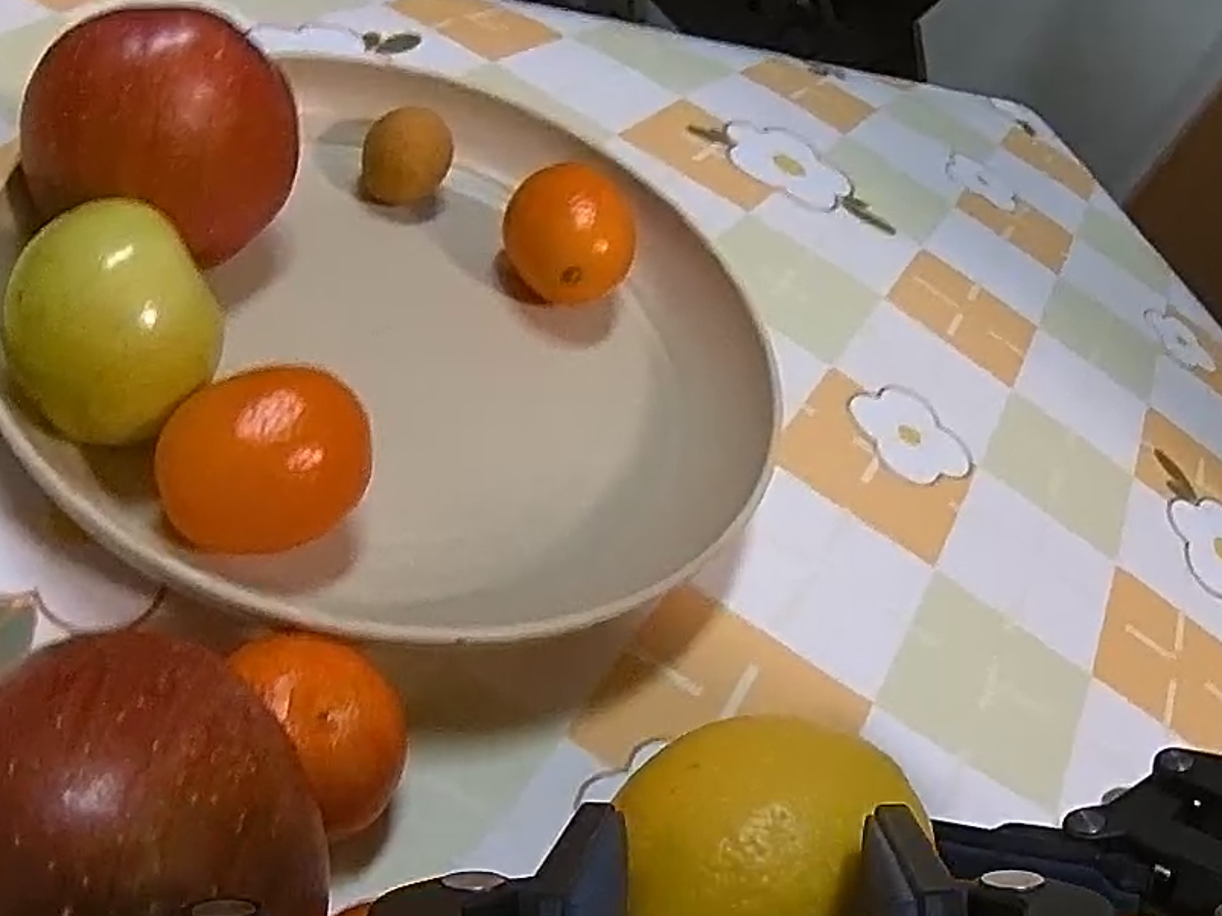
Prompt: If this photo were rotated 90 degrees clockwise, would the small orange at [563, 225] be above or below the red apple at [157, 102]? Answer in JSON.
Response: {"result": "below"}

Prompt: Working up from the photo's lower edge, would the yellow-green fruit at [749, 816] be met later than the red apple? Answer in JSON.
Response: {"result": "no"}

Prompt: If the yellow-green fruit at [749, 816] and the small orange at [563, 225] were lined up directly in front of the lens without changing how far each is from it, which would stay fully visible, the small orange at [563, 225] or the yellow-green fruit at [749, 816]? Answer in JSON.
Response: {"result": "the yellow-green fruit"}

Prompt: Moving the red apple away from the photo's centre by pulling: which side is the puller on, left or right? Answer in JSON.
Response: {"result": "left"}

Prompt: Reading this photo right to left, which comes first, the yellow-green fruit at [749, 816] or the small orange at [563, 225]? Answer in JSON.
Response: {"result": "the yellow-green fruit"}

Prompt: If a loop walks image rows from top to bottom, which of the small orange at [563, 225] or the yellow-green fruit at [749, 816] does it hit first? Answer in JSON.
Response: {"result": "the small orange"}

